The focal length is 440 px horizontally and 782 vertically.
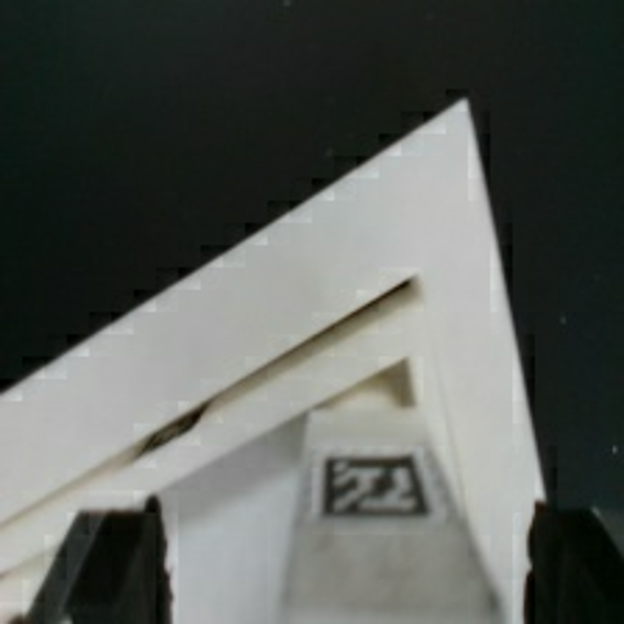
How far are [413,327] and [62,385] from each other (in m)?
0.101

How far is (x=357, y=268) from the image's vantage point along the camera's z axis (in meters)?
0.120

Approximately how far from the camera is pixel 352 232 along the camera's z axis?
11.9 centimetres

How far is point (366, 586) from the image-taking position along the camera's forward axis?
0.065 m

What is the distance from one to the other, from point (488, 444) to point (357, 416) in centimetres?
3.6

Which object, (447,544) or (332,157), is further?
(332,157)

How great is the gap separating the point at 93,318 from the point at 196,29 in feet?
0.221

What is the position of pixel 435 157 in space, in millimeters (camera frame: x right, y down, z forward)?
(32, -22, 117)

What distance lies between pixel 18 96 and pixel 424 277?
0.465ft

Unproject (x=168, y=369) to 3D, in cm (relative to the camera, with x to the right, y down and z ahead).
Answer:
(-4.2, 1.0, 12.5)

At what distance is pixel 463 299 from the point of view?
119mm

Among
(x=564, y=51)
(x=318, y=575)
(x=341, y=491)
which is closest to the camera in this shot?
(x=318, y=575)

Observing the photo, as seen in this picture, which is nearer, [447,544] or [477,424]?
[447,544]

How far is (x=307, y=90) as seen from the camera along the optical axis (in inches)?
5.73

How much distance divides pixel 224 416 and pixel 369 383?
0.041 m

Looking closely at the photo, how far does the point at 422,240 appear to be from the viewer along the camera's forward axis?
118 mm

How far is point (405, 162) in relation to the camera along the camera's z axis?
4.61 inches

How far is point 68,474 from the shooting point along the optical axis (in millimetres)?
130

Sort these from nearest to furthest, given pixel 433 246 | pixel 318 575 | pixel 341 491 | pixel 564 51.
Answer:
1. pixel 318 575
2. pixel 341 491
3. pixel 433 246
4. pixel 564 51

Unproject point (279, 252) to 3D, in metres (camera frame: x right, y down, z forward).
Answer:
(-0.010, -0.008, 0.120)

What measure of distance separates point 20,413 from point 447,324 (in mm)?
124

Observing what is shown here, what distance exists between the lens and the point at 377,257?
0.391 ft

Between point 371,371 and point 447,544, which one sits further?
point 371,371
